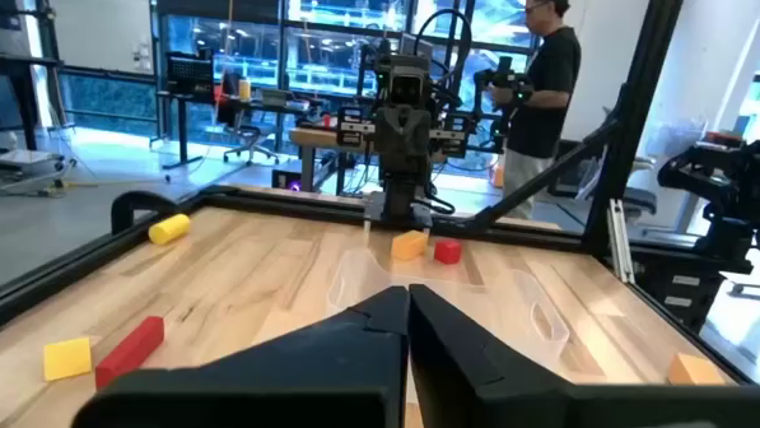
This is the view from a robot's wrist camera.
Reading the objects left to right like words in a sentence, does the yellow block seen at (66,356) come after or before the orange block seen at (691,372)?

before

To correct an aim that landed on the orange block seen at (691,372) when the yellow block seen at (66,356) was the target, which way in the image should it move, left or right?

left

Which of the gripper's sides, right or left, faces away from the red wedge block seen at (129,354) from the wrist camera's view?

right

